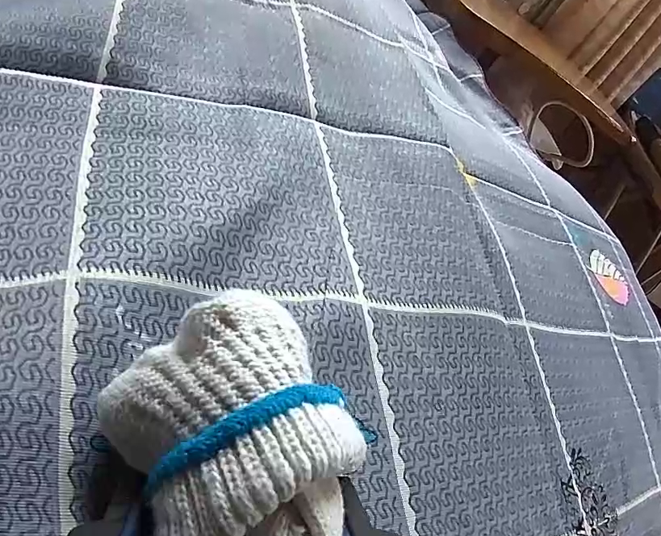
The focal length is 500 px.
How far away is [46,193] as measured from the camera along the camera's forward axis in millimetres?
146

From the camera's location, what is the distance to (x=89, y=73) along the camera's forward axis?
18.6cm

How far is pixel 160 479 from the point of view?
88 mm

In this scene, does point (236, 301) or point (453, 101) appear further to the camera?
point (453, 101)

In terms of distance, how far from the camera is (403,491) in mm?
148

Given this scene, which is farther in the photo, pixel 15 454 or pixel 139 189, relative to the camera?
pixel 139 189

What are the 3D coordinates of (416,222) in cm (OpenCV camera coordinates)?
(4.1, -2.2, 23.4)

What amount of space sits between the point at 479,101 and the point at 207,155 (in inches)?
19.25

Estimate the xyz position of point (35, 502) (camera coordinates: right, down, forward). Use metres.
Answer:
(-0.069, 0.054, 0.092)

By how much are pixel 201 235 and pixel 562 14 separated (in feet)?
4.35

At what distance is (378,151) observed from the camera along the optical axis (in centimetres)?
25.4

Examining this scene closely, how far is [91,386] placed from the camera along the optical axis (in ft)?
0.39

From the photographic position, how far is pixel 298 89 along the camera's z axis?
24.8 centimetres

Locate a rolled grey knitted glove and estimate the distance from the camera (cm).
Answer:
(240,438), 8.9 cm

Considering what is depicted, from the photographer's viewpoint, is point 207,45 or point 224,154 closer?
point 224,154

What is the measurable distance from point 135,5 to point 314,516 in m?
0.24

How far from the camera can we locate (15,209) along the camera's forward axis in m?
0.14

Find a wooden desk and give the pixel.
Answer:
(520, 27)

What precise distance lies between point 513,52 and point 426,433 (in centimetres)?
68.9
